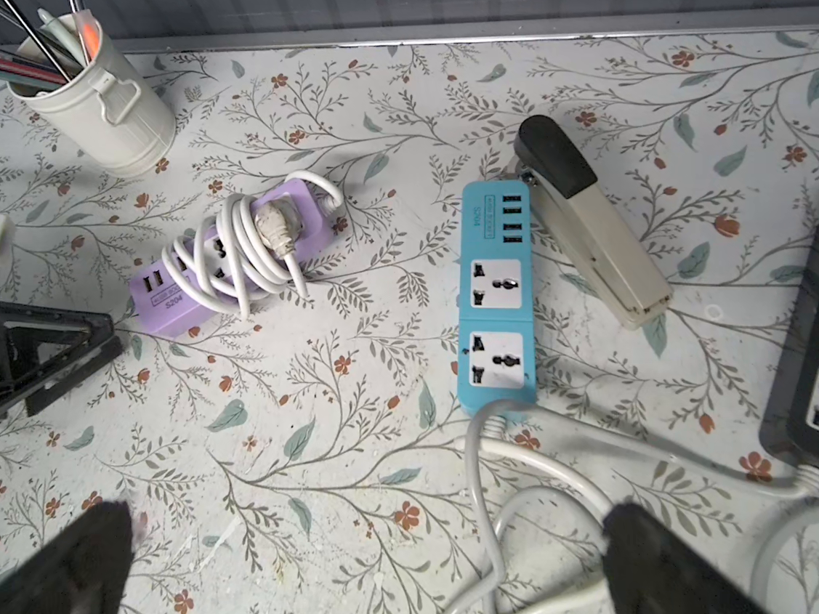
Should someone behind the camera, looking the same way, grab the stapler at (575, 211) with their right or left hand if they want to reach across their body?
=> Left
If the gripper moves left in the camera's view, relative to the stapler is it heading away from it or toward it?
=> Away from it
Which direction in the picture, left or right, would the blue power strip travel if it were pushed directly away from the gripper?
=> Right
